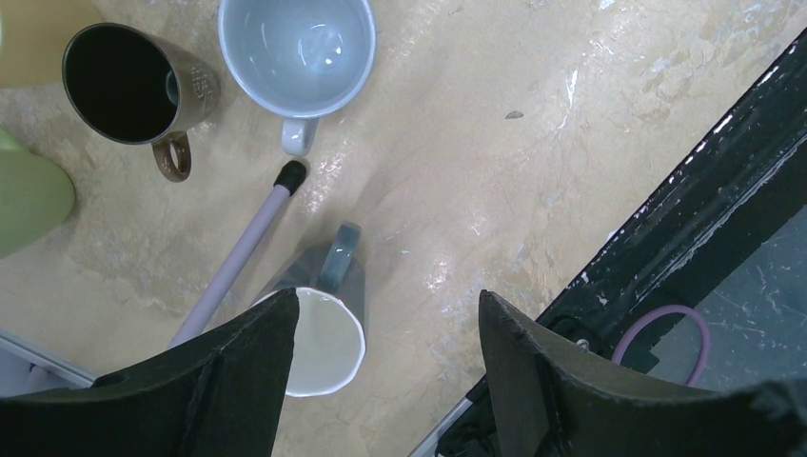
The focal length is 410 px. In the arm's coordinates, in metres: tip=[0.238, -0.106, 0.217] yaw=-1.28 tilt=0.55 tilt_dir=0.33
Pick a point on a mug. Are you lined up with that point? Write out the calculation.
Mug: pixel (298, 45)
Spot straight below the gripper: (402, 190)
Error right in the picture ~ -0.074 m
Error up in the picture ~ 0.109 m
Picture right, in the arm's axes = (cos(yaw), sin(yaw)) = (cos(-1.28), sin(-1.28)) = (0.287, -0.958)
Picture up, in the arm's axes = (-sin(yaw), cos(yaw)) = (0.958, 0.287)
Move = error right * picture right + error up * picture up = -0.074 * (0.287, -0.958) + 0.109 * (0.958, 0.287) = (0.083, 0.102) m
Goal = tip + move = (0.238, -0.106) + (0.083, 0.102) = (0.321, -0.004) m
Length of the move = sqrt(0.083**2 + 0.102**2) = 0.132 m
Lined up (within 0.02 m)? 0.132 >= 0.02, so no
